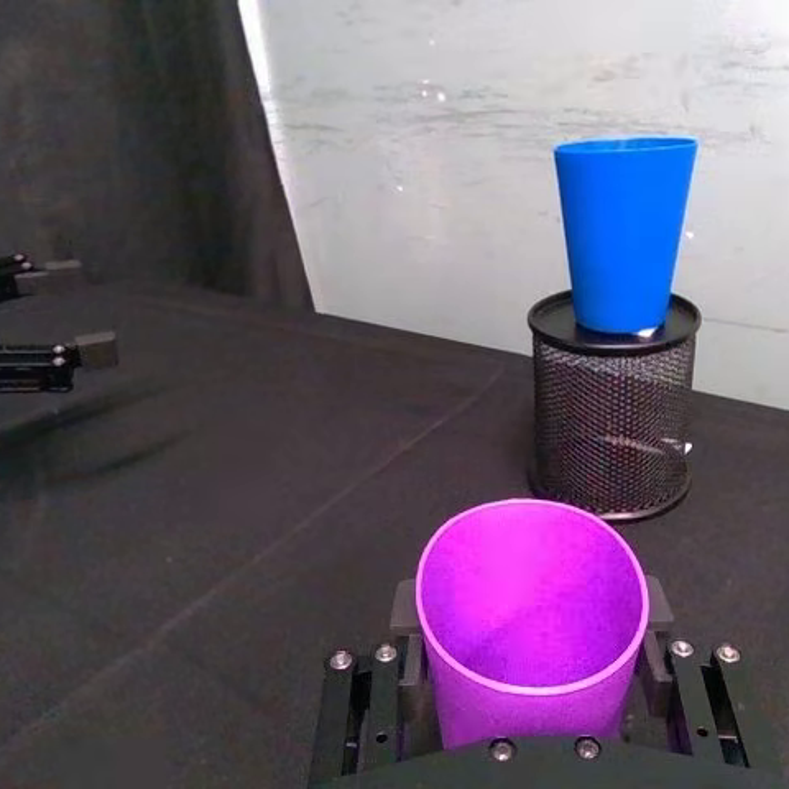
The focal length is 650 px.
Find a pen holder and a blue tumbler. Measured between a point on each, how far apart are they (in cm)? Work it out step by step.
Pen holder: at (612, 419), depth ≈ 30.5 cm
Blue tumbler: at (625, 230), depth ≈ 27.6 cm
Offset across the image ≈ 8.2 cm
Depth offset = 30.5 - 27.6 = 2.9 cm
Distance = √(offset across the image² + depth offset²) = √(8.2² + 2.9²) = 8.7 cm
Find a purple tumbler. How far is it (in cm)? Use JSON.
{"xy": [530, 632], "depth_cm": 17.5}
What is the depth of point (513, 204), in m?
0.791
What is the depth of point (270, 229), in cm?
100.0
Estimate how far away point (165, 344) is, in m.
0.603
